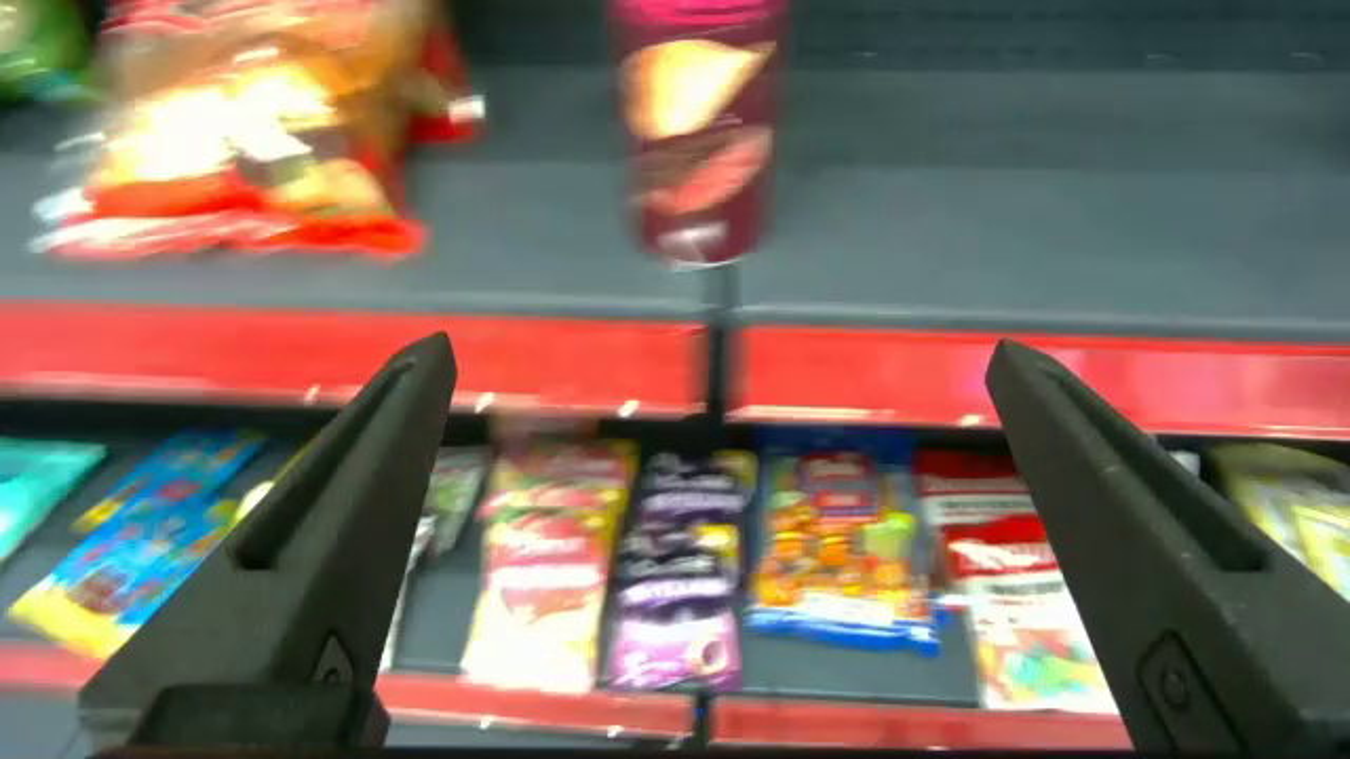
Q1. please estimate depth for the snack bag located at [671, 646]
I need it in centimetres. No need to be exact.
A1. around 62 centimetres

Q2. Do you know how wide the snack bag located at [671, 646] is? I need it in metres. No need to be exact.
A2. around 0.12 metres

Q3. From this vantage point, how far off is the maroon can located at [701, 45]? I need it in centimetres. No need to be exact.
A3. around 26 centimetres

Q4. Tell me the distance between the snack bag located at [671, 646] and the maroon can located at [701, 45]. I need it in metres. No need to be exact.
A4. around 0.50 metres

